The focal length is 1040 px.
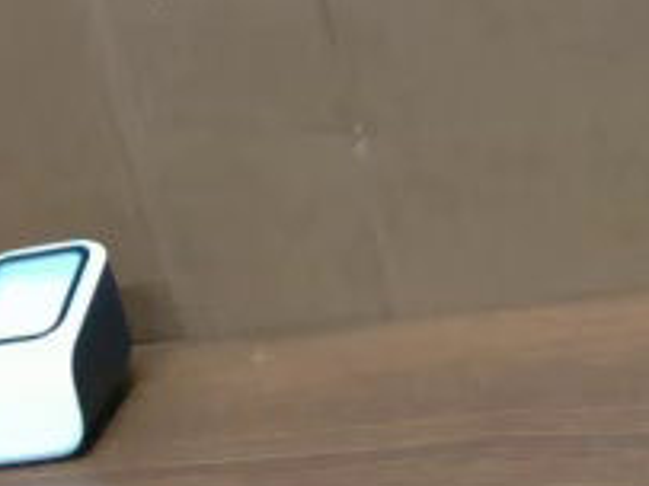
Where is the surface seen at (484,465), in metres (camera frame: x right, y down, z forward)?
(0.074, 0.103, 0.470)

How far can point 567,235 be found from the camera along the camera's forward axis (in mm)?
612

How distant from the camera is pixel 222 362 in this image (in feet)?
2.146

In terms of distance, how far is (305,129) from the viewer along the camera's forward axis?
0.631 m

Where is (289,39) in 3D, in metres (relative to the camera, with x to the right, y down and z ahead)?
(-0.019, -0.115, 0.615)

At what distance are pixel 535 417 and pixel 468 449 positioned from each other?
0.039 m

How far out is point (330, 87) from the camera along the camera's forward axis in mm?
618

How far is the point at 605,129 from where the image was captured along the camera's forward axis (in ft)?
1.918

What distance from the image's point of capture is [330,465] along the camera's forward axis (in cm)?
50.2

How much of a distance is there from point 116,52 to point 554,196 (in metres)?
0.276

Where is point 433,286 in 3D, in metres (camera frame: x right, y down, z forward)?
(0.068, 0.028, 0.647)

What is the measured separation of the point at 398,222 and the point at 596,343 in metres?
0.145

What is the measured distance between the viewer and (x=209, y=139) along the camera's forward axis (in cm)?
65.1

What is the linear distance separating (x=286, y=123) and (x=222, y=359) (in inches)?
6.04

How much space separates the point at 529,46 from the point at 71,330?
29.5 cm

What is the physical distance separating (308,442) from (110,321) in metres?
0.163

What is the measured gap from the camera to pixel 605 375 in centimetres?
52.4

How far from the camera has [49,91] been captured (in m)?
0.669
